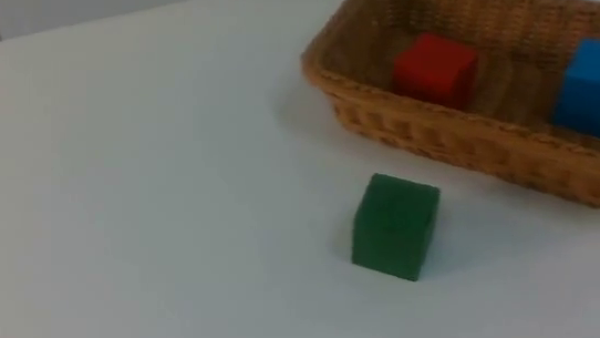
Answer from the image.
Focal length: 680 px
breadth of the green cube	5 cm.
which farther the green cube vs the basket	The basket.
